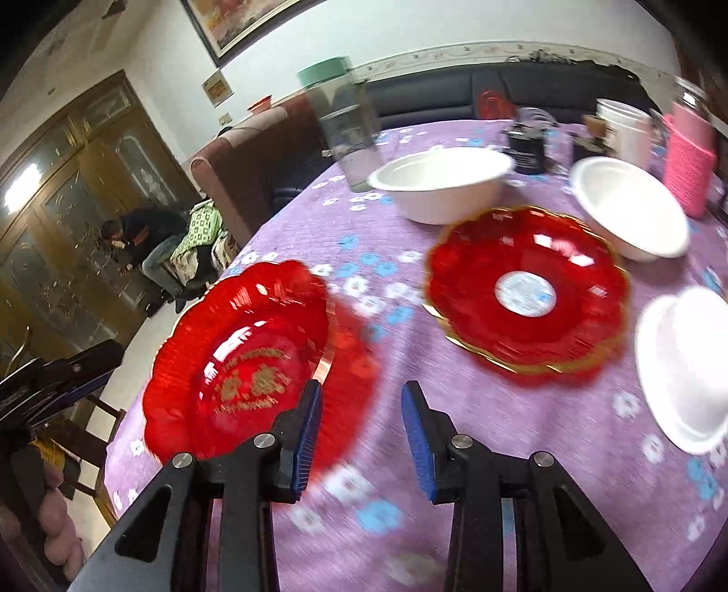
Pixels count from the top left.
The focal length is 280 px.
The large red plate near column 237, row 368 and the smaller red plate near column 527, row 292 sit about twenty-five centimetres from each other.
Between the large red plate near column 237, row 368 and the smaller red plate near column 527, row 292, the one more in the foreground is the smaller red plate.
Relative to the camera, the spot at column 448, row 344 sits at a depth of eighteen centimetres.
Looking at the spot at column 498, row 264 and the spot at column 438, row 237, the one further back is the spot at column 438, row 237.
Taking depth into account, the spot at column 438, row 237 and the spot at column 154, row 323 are two hundred seventy-four centimetres apart.
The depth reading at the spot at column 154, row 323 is two hundred twelve centimetres.
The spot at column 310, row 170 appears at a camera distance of one hundred twenty-seven centimetres.
